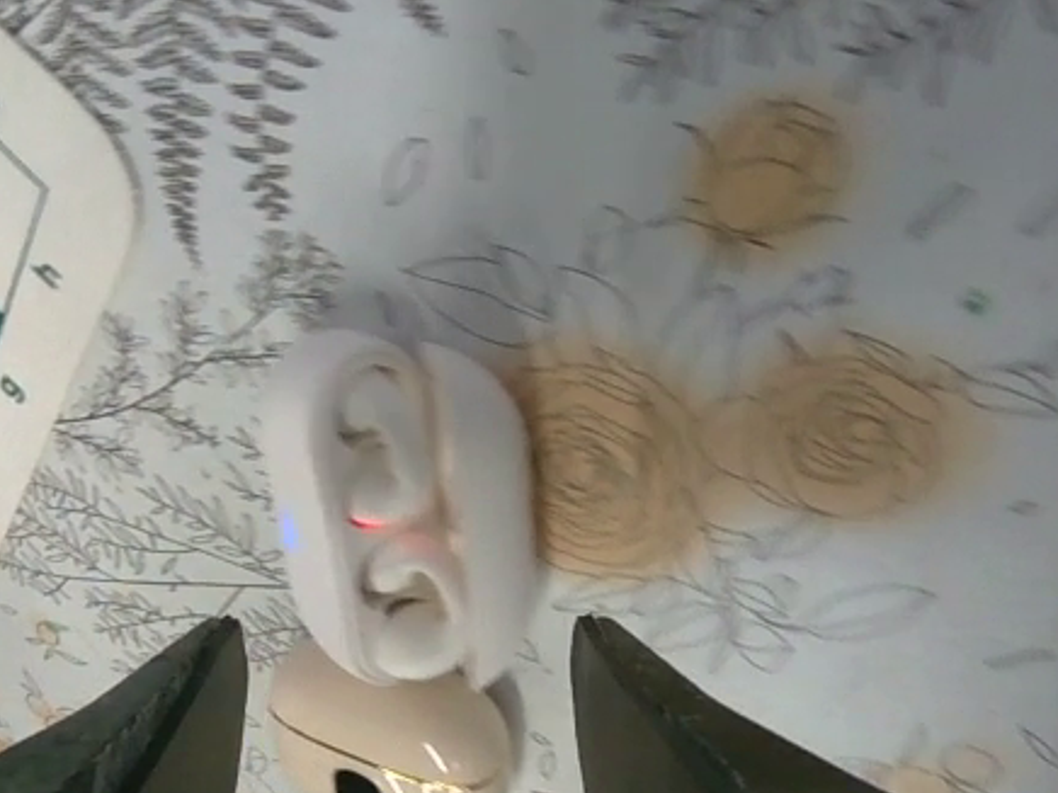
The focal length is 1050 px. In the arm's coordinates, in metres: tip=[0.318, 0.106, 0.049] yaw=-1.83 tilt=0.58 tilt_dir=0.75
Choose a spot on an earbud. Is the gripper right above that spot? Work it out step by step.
Earbud: pixel (411, 566)
Going straight down, the gripper lands at: (515, 513)
Gap right in the picture ≈ -0.013 m
Gap up in the picture ≈ -0.008 m
Picture right, in the arm's axes = (cos(yaw), sin(yaw)) = (cos(-1.83), sin(-1.83)) = (-0.256, -0.967)
Picture up, in the arm's axes = (-sin(yaw), cos(yaw)) = (0.967, -0.256)
Move = gap right × picture right + gap up × picture up = -0.013 × (-0.256, -0.967) + (-0.008) × (0.967, -0.256) = (-0.004, 0.015) m
Target = tip + move = (0.318, 0.106) + (-0.004, 0.015) = (0.314, 0.121) m
Distance to move = √((-0.004)² + 0.015²) = 0.016 m
Lined up (within 0.02 m)? 0.016 < 0.02, so yes
